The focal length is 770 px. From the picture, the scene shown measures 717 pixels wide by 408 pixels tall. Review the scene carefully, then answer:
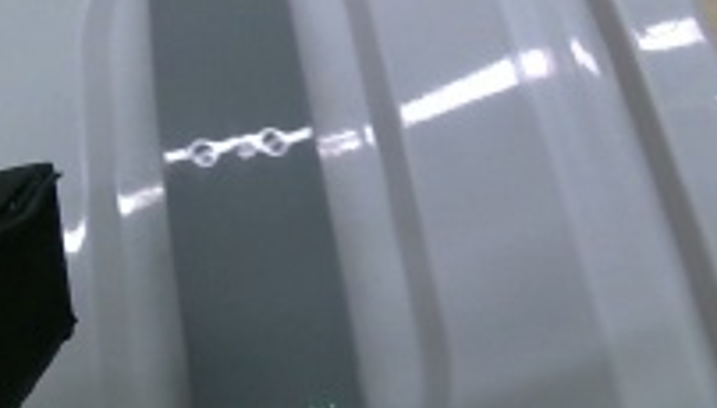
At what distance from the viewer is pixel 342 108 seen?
142mm

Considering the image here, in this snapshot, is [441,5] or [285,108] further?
[441,5]

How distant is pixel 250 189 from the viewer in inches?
4.75

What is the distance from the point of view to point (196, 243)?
0.118 m

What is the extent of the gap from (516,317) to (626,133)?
0.138 feet

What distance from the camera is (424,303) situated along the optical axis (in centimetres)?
13.4

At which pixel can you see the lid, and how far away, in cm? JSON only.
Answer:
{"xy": [250, 172], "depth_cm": 12.2}

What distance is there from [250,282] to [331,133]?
36 mm

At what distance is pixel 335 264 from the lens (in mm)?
119

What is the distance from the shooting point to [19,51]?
14.5 cm

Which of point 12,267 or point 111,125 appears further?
point 111,125

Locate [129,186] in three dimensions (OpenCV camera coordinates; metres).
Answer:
(-0.041, -0.003, 0.139)

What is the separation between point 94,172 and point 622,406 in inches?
3.92

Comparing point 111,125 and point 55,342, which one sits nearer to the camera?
point 55,342

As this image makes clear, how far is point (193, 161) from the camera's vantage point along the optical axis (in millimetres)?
122

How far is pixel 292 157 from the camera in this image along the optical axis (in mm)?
124

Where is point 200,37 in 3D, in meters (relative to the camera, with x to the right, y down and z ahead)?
(-0.028, -0.029, 0.133)

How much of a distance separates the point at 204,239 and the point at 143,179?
28 mm
